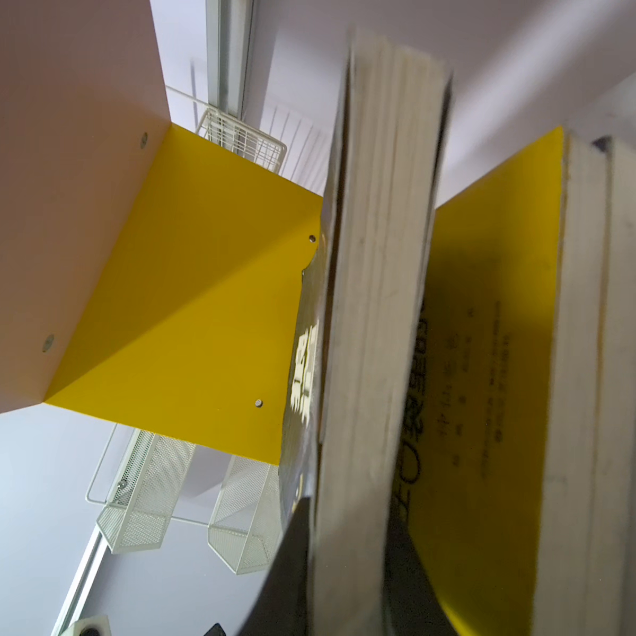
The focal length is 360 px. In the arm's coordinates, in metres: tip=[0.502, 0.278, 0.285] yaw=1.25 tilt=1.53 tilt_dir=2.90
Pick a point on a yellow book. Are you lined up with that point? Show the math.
Yellow book: pixel (489, 358)
Going straight down, the gripper lands at: (451, 549)
Error right in the image ≈ 0.043 m
Error up in the image ≈ 0.030 m
Image right, in the arm's axes = (cos(yaw), sin(yaw)) = (cos(1.25), sin(1.25)) = (0.315, 0.949)
Image up, in the arm's axes = (-sin(yaw), cos(yaw)) = (-0.949, 0.315)
Move = error right · image right + error up · image up = 0.043 · (0.315, 0.949) + 0.030 · (-0.949, 0.315) = (-0.015, 0.050) m
Goal = tip + move = (0.502, 0.278) + (-0.015, 0.050) = (0.487, 0.328) m
Length of the move = √((-0.015)² + 0.050²) = 0.052 m
Lined up (within 0.02 m)? 0.052 ≥ 0.02, so no
